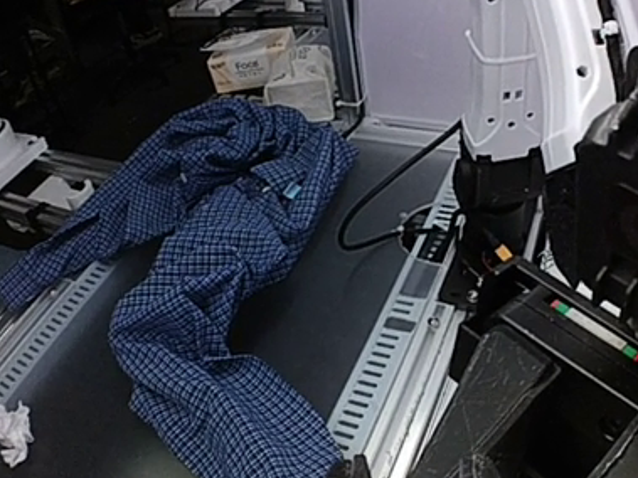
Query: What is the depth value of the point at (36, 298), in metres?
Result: 0.661 m.
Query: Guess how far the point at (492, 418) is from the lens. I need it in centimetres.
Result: 12.6 cm.
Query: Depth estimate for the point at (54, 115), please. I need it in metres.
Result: 2.814 m.
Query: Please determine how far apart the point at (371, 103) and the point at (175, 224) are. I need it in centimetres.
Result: 33.2 cm.
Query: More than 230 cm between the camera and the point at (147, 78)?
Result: Yes.
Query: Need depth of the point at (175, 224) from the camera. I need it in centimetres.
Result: 69.2 cm.
